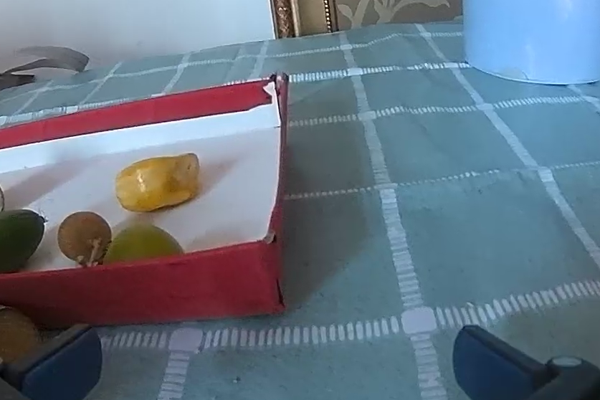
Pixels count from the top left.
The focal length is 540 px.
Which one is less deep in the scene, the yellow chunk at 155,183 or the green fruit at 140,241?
The green fruit
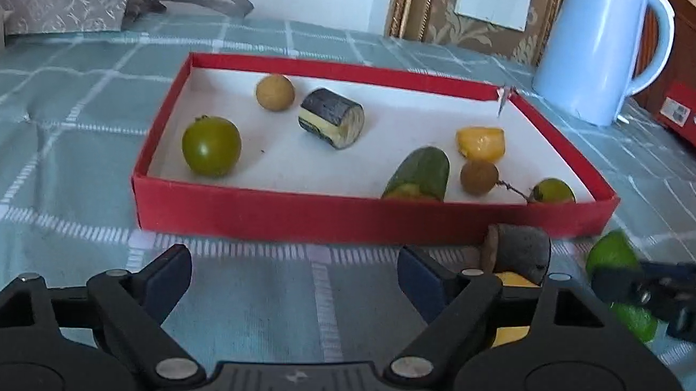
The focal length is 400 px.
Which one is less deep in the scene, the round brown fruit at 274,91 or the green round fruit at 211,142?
The green round fruit
